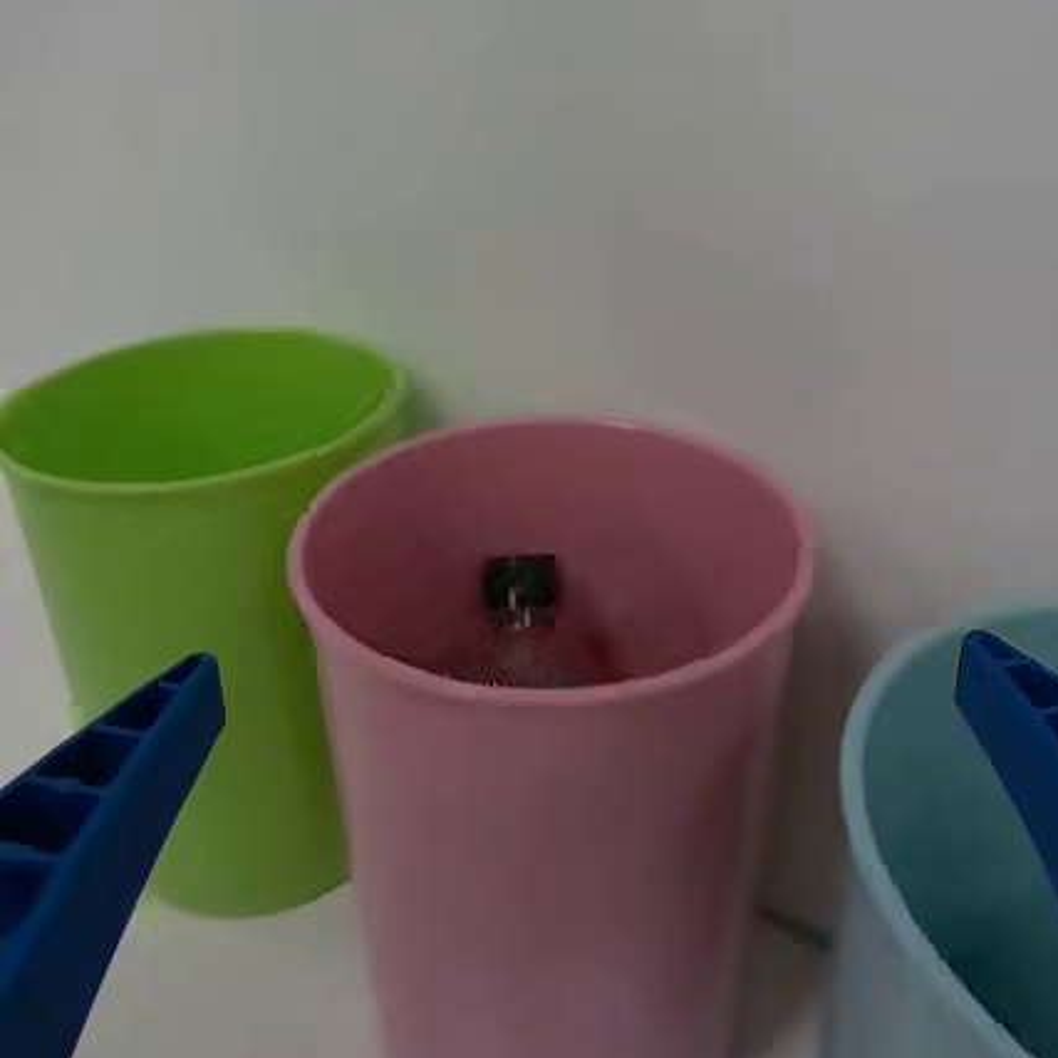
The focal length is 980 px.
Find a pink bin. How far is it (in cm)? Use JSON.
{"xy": [556, 937], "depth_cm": 28.3}
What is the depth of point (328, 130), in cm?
43.6
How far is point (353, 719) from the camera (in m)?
0.277
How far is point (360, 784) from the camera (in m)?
0.291
